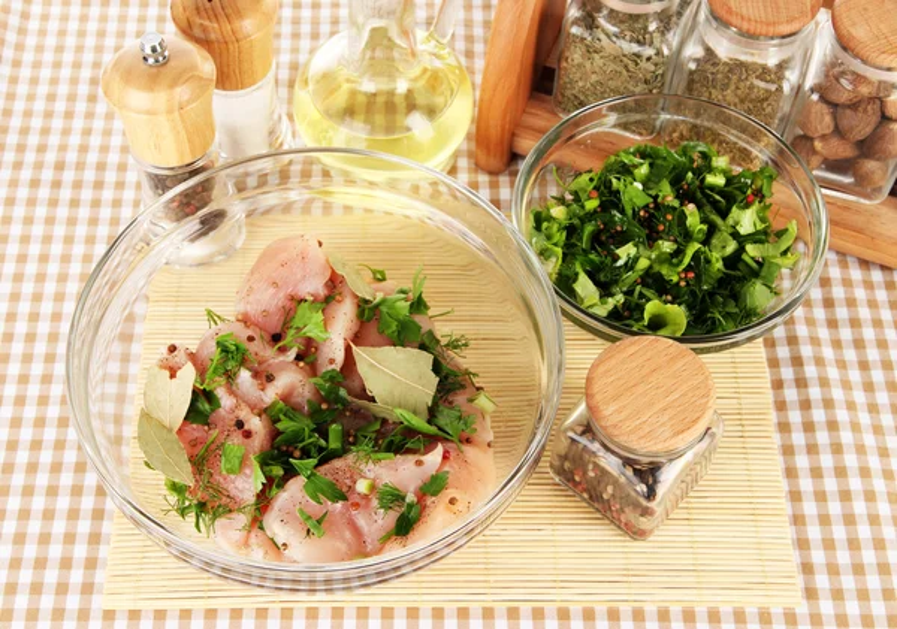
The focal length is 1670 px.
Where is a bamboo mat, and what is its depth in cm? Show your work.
Position in the image: (546, 514)
Opposite edges: (139, 383), (785, 526)
Apparent size = sqrt((785 - 139)**2 + (526 - 383)**2) = 662 px
Actual size ~ 31.9 cm
Distance = focal length * actual size / apparent size = 1670 * 31.9 / 662 = 80.5 cm
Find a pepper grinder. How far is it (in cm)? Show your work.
Position in the image: (174, 141)
Opposite edges: (147, 33), (204, 263)
Apparent size = sqrt((204 - 147)**2 + (263 - 33)**2) = 237 px
Actual size ~ 11.3 cm
Distance = focal length * actual size / apparent size = 1670 * 11.3 / 237 = 79.6 cm
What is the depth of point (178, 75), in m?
0.780
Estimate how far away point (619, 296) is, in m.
0.815
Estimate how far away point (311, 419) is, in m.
0.771
